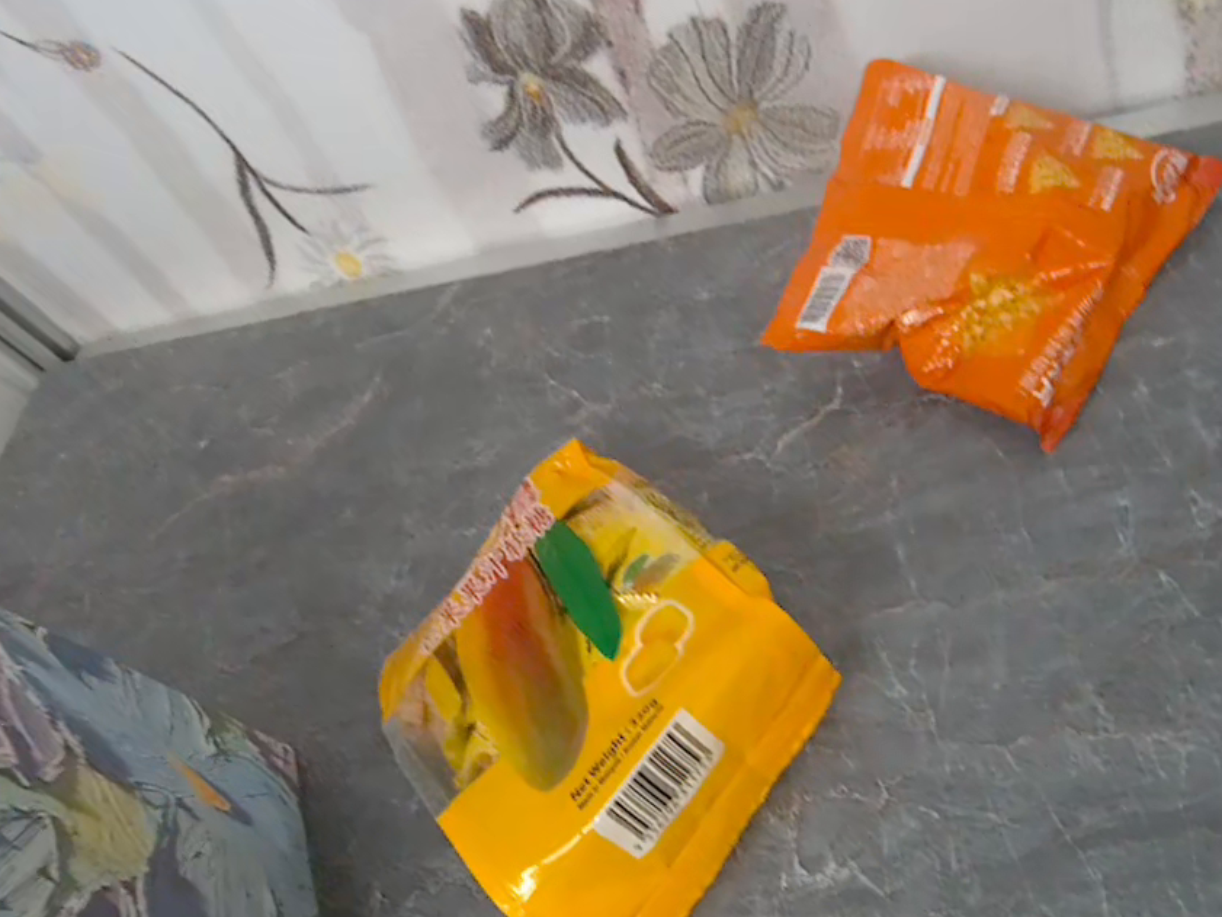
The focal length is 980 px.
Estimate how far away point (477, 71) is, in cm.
52.1
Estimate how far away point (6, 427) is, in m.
0.77
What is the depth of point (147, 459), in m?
0.66
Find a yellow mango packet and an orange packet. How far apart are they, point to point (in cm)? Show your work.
Yellow mango packet: pixel (611, 691), depth ≈ 34.8 cm
Orange packet: pixel (998, 230), depth ≈ 38.2 cm
Gap in the image plane ≈ 22.2 cm
Depth gap = 38.2 - 34.8 = 3.4 cm
Total distance = √(gap in the image plane² + depth gap²) = √(22.2² + 3.4²) = 22.5 cm
